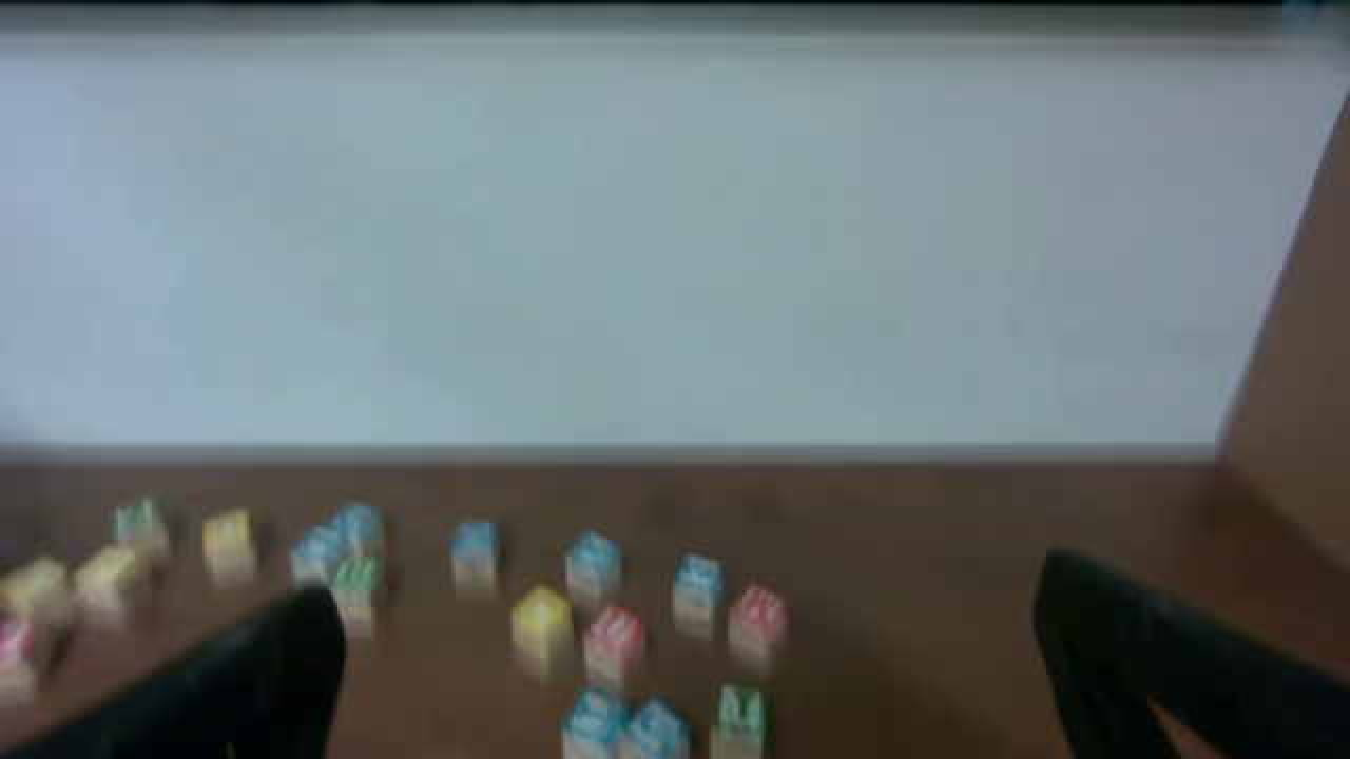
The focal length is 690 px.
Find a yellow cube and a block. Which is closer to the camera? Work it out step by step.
Yellow cube: at (541, 614), depth ≈ 46.0 cm
Block: at (598, 717), depth ≈ 39.6 cm
Compare the depths: 39.6 < 46.0
Answer: block
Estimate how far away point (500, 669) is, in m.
0.459
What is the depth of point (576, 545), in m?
0.563
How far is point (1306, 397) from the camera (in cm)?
59.3
